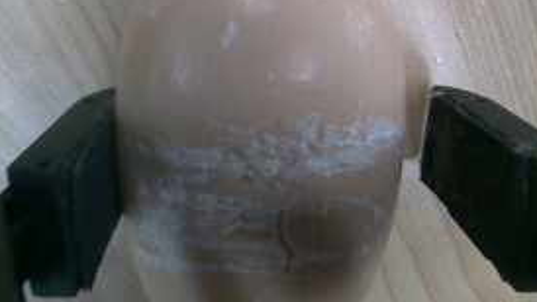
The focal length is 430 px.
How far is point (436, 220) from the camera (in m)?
0.11
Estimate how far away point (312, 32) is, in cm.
6.6
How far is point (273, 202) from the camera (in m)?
0.07
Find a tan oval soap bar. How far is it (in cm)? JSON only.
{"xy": [261, 79], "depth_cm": 6.6}
